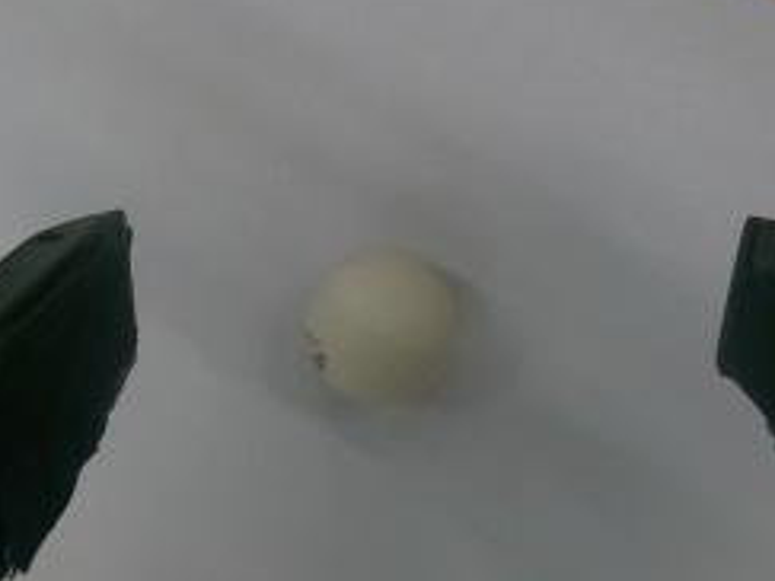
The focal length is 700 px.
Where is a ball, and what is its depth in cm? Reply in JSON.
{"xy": [384, 301], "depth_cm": 17.2}
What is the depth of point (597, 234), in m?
0.222
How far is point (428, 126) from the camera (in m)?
0.233
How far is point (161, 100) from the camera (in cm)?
23.2
